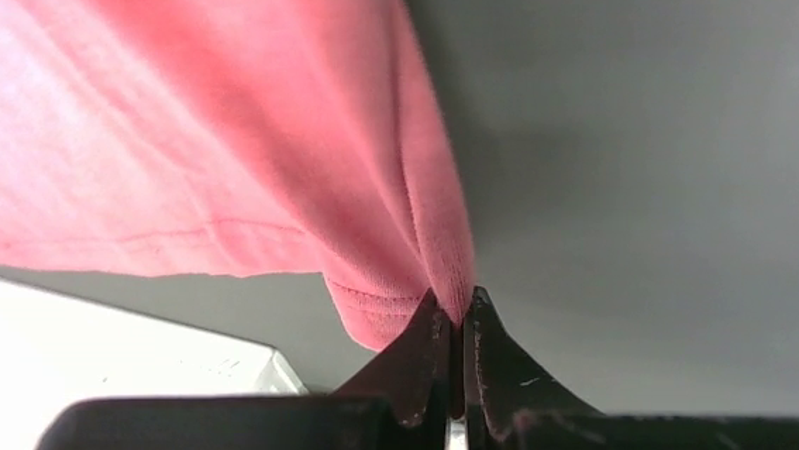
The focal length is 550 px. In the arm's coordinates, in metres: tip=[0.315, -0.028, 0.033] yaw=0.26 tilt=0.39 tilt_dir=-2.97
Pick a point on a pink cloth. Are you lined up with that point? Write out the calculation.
Pink cloth: at (217, 109)
Spot straight below the gripper: (483, 251)
Gap right in the image ≈ -0.073 m
Gap up in the image ≈ 0.038 m
Image right, in the arm's axes = (cos(yaw), sin(yaw)) = (cos(0.26), sin(0.26)) = (0.966, 0.257)
Image up, in the arm's axes = (-sin(yaw), cos(yaw)) = (-0.257, 0.966)
Move = gap right * image right + gap up * image up = -0.073 * (0.966, 0.257) + 0.038 * (-0.257, 0.966) = (-0.080, 0.018) m
New position = tip + move = (0.315, -0.028) + (-0.080, 0.018) = (0.235, -0.010) m
Distance to move = sqrt((-0.080)^2 + 0.018^2) = 0.082 m
Lined up (within 0.02 m)? 0.082 >= 0.02, so no
